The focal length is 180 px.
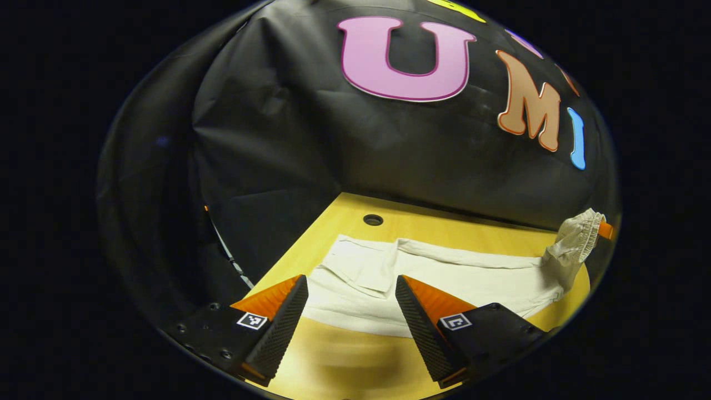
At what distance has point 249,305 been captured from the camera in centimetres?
7.6

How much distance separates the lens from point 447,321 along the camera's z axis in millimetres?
59

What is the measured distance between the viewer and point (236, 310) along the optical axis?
2.47 inches

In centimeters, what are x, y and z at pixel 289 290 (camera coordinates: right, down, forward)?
(-4.6, 7.0, 10.6)

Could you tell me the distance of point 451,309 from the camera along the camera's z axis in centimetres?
7.6

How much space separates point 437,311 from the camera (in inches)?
3.05

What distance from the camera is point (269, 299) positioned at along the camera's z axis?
89 mm

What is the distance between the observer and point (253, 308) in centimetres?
7.6

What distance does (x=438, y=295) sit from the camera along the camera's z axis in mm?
96

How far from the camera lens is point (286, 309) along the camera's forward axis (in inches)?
3.31
